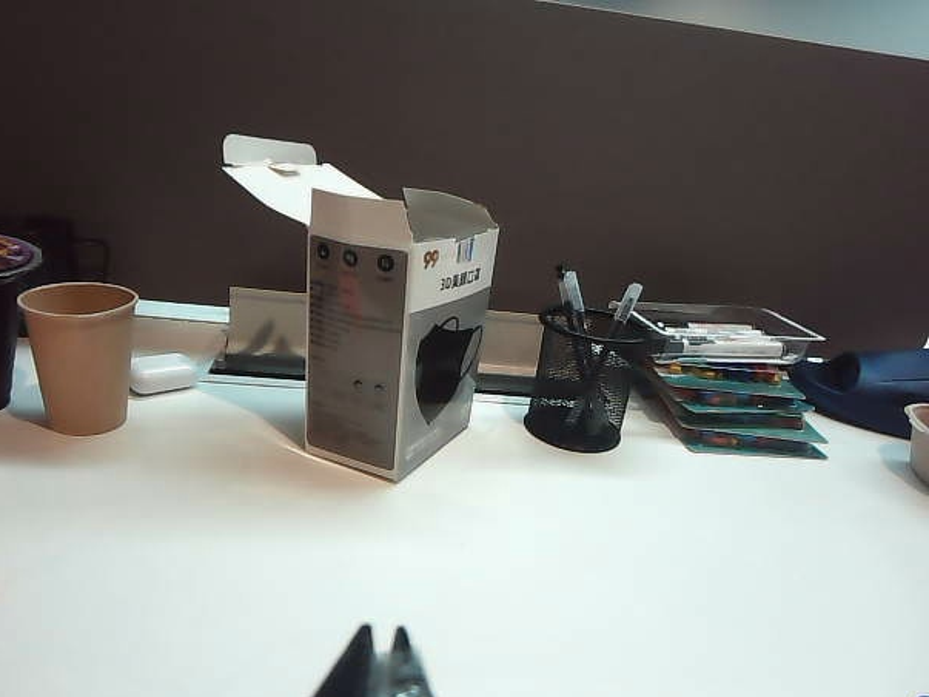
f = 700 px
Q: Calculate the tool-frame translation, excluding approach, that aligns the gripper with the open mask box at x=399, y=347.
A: 2.6cm left; 12.7cm down.
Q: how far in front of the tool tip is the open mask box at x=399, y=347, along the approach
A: 34.0cm forward.
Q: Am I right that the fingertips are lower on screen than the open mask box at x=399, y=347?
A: Yes.
